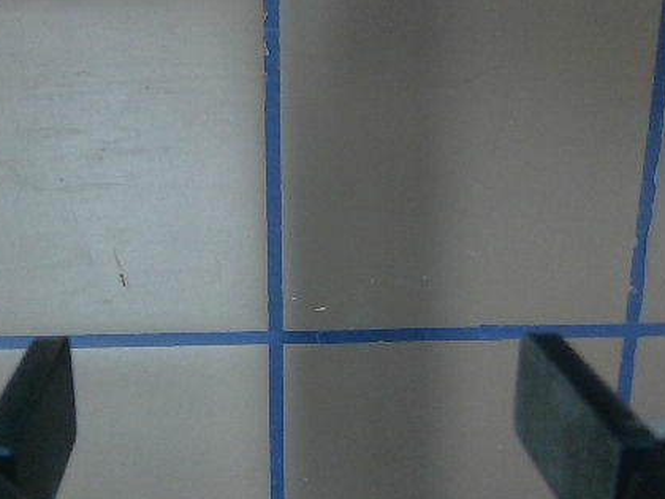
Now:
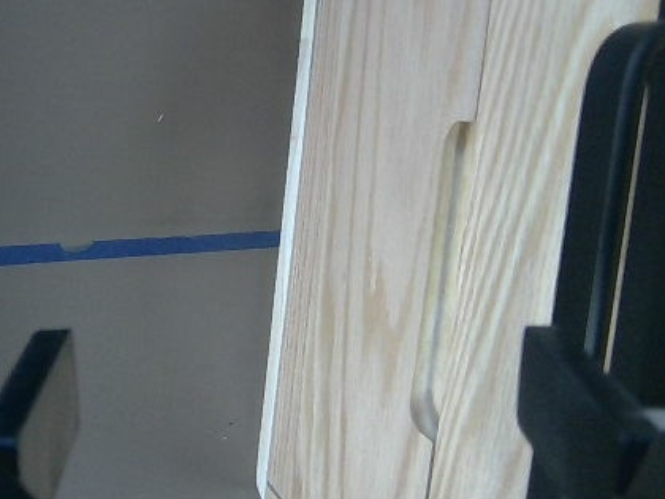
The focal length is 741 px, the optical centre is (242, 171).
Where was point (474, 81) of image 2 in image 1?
out of view
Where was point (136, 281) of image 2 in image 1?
out of view
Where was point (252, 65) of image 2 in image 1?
out of view
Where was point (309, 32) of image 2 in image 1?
out of view
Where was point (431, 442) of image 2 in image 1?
out of view
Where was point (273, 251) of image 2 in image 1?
out of view
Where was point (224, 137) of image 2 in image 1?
out of view
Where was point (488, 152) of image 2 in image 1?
out of view
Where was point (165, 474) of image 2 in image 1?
out of view
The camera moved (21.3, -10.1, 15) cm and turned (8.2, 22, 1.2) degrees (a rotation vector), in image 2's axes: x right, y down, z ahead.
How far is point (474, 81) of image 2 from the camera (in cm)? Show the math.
Same point in image 1: out of view, so can't triangulate
Estimated depth: about 27.2 cm
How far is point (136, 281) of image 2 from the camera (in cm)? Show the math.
Same point in image 1: out of view, so can't triangulate
Estimated depth: about 39.9 cm
